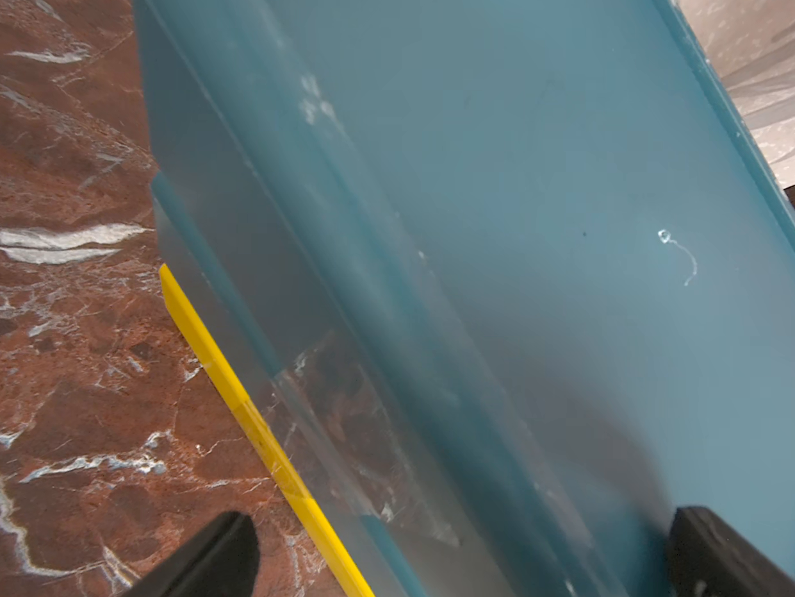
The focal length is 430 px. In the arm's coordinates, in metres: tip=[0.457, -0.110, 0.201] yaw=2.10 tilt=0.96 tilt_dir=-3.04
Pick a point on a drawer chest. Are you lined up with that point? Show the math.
Drawer chest: pixel (546, 171)
Going straight down, the gripper lands at: (460, 531)
Gap right in the picture ~ 0.013 m
Gap up in the picture ~ 0.079 m
Picture right, in the arm's axes = (cos(yaw), sin(yaw)) = (cos(2.10), sin(2.10)) = (-0.505, 0.863)
Picture up, in the arm's axes = (-sin(yaw), cos(yaw)) = (-0.863, -0.505)
Move = gap right * picture right + gap up * picture up = 0.013 * (-0.505, 0.863) + 0.079 * (-0.863, -0.505) = (-0.075, -0.029) m
New position = tip + move = (0.457, -0.110) + (-0.075, -0.029) = (0.382, -0.139) m
Length of the move = sqrt((-0.075)**2 + (-0.029)**2) = 0.080 m
Lined up (within 0.02 m)? 0.080 >= 0.02, so no
